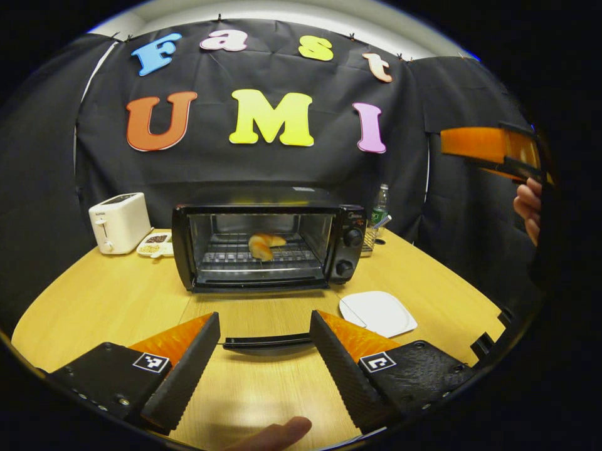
**Question:** Which is nearer in depth, the surface at (394, 348) or the surface at (407, 124)?
**Answer:** The surface at (394, 348)

**Question:** Order the surface at (274, 142) and the surface at (243, 324) by distance to the camera: which is closest?
**Answer:** The surface at (243, 324)

**Question:** Who's closer to the camera, the surface at (356, 314) or the surface at (414, 277)?
**Answer:** The surface at (356, 314)

**Question:** Find the depth of the surface at (267, 312).
**Answer:** 0.299 meters

**Question:** Can you measure the surface at (267, 312) to the surface at (274, 142)?
**Answer:** 0.639 meters

